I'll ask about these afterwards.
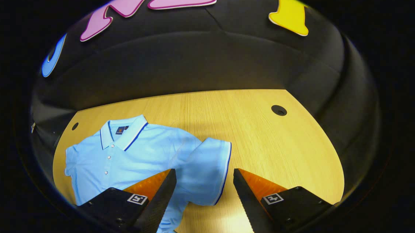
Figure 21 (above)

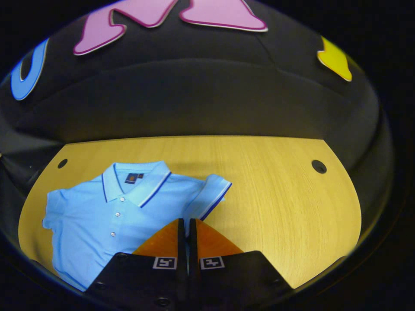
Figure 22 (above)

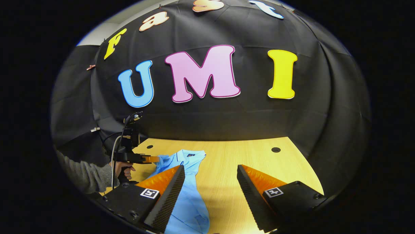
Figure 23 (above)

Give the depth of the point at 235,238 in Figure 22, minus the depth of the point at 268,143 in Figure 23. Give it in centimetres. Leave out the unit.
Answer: -39.9
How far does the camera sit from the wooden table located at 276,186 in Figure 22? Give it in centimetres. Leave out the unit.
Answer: 25.9
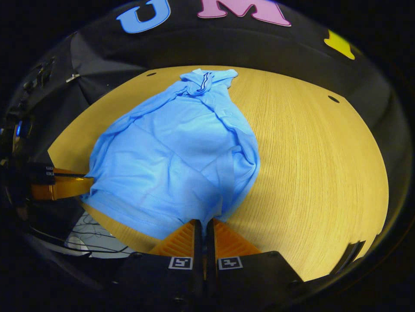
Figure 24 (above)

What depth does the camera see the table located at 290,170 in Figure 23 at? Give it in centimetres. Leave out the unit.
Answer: 31.1
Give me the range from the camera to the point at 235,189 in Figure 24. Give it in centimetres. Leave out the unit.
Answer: 15.4
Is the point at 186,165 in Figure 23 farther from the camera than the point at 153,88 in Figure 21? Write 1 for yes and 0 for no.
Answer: 1
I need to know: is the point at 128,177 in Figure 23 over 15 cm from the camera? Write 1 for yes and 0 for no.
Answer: 1
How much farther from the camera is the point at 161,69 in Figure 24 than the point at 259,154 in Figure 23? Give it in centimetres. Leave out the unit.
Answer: 13.2
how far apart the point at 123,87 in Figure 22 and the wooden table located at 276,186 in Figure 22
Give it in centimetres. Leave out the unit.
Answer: 40.1
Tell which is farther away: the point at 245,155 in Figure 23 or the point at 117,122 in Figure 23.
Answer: point at 117,122 in Figure 23
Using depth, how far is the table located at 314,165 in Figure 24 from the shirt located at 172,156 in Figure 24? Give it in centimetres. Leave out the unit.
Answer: 22.1
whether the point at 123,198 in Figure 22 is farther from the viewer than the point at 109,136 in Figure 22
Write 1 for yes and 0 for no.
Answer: 0
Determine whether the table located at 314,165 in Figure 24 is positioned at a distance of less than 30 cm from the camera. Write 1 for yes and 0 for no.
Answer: 1
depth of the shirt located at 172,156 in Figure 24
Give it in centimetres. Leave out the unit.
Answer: 18.8
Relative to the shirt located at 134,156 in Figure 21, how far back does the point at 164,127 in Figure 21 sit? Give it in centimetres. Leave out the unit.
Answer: 6.6
